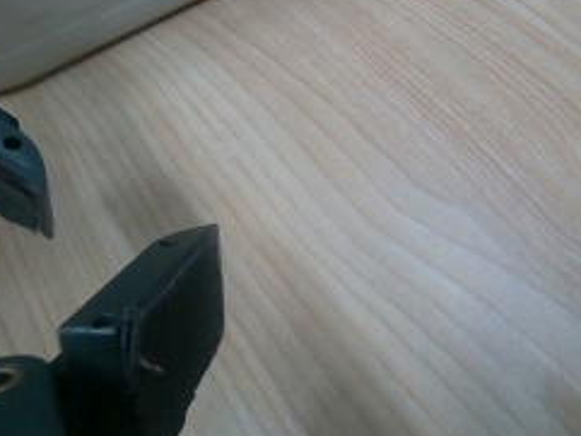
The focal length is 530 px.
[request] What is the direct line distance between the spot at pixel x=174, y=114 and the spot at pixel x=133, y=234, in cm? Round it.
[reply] 5
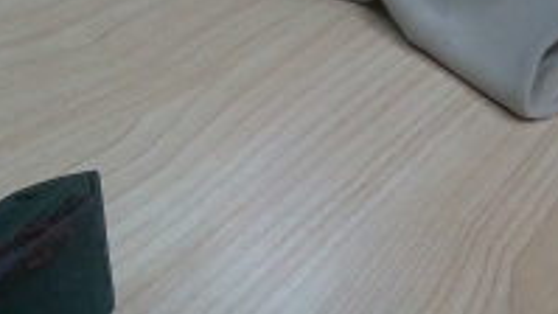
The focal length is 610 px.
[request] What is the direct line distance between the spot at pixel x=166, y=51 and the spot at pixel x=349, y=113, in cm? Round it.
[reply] 7
